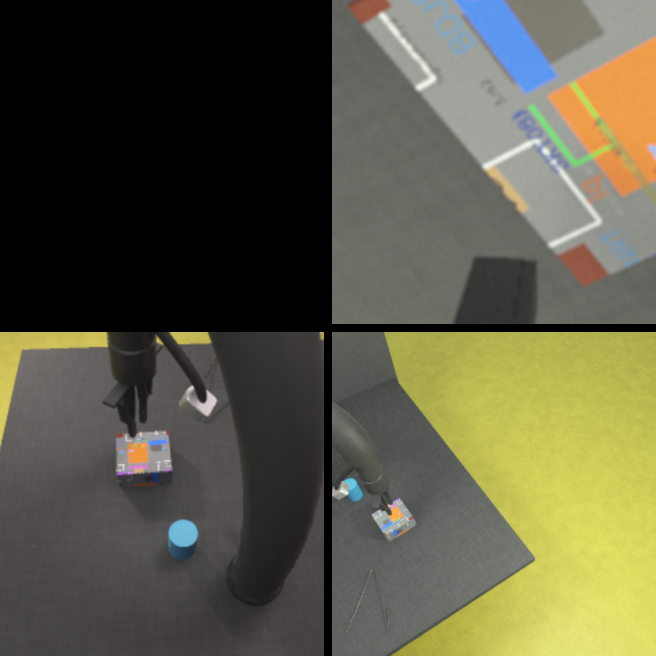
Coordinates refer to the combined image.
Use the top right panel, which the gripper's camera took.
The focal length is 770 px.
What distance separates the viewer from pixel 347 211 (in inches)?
10.58

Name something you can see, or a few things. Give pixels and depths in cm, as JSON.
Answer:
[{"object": "box", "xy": [624, 31], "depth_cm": 16.9}]

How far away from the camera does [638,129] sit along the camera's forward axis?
0.183m

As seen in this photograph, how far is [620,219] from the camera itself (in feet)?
0.654

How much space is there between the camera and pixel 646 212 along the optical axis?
0.197 m
